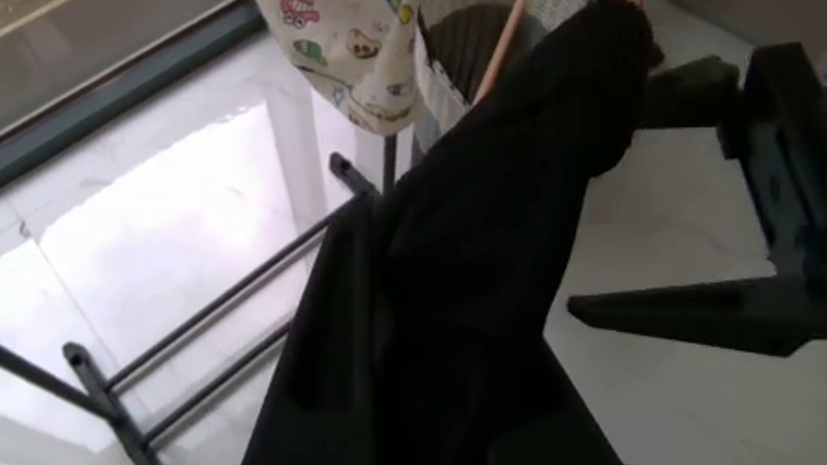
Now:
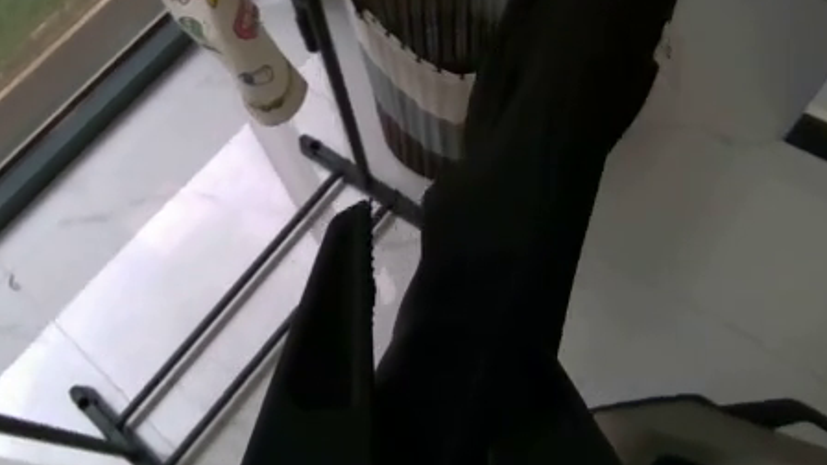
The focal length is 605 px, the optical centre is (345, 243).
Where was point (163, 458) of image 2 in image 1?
[143, 430]
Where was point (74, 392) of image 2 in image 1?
[68, 348]
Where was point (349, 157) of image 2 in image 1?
[376, 183]
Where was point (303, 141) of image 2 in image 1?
[334, 158]
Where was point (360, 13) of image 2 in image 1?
[433, 62]
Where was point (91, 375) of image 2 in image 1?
[85, 335]
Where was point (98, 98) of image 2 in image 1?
[145, 70]
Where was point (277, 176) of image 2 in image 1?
[304, 185]
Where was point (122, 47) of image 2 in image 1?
[178, 27]
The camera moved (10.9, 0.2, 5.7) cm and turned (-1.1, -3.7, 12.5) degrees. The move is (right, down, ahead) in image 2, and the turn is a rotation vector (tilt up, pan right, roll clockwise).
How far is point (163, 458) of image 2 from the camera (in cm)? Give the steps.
In image 1: (143, 430)
Lens distortion: small
With the camera's turn undone = (143, 430) rotated by (1.1, 3.7, -12.5) degrees = (229, 449)
Shift in x = 229 - 163 = 66 px
Pixels from centre = 229 - 345 = -116 px
Depth = (focal length * move right - pixels from centre * move ahead) / shift = (605 * 10.9 - (-116) * 5.7) / 66 = (6594.5 - (-661.2)) / 66 = 7255.7 / 66 = 109.9 cm
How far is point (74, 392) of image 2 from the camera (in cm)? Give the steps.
In image 1: (68, 348)
Lens distortion: small
With the camera's turn undone = (68, 348) rotated by (1.1, 3.7, -12.5) degrees = (142, 385)
Shift in x = 142 - 74 = 68 px
Pixels from centre = 142 - 345 = -203 px
Depth = (focal length * move right - pixels from centre * move ahead) / shift = (605 * 10.9 - (-203) * 5.7) / 68 = (6594.5 - (-1157.1)) / 68 = 7751.6 / 68 = 114.0 cm
